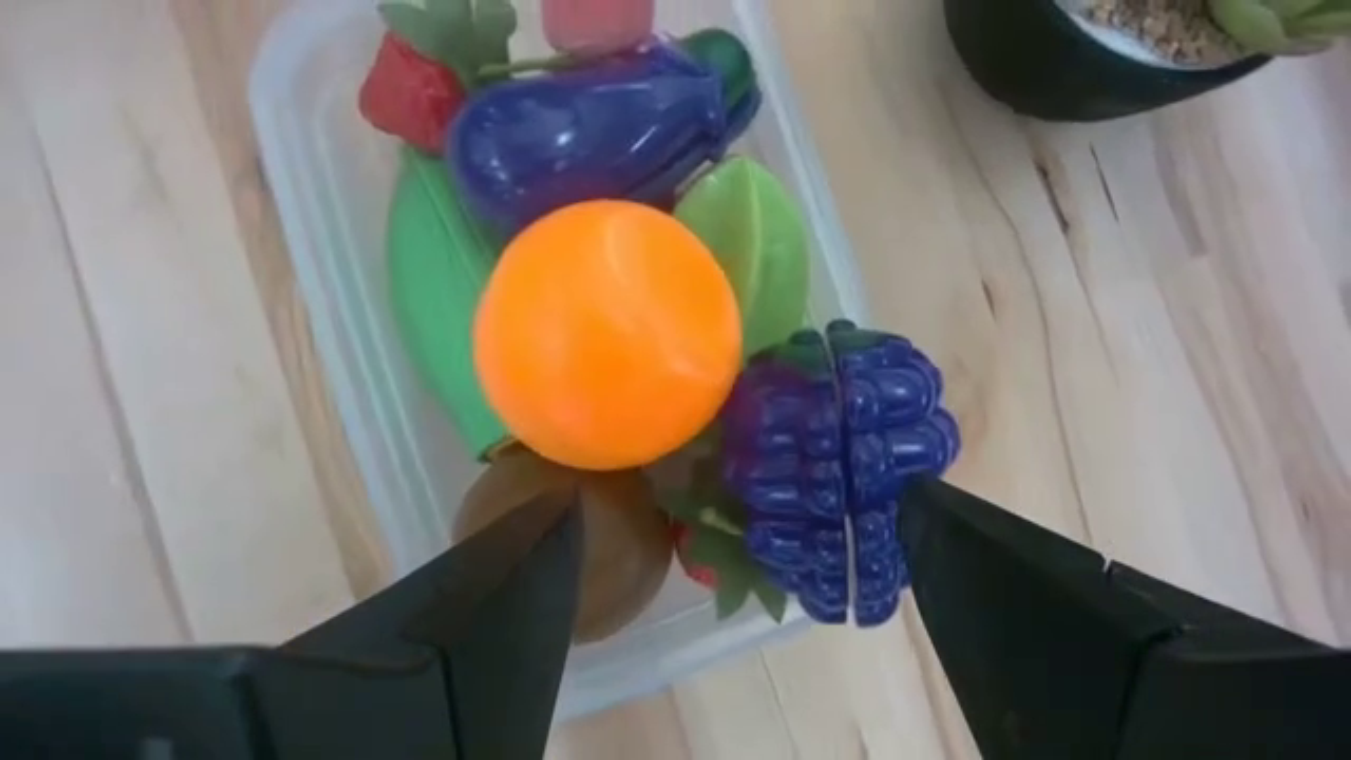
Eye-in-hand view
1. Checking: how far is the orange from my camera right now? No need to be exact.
The orange sits about 12cm away.
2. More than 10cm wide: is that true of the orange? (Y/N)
N
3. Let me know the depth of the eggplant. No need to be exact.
I'd estimate 14cm.
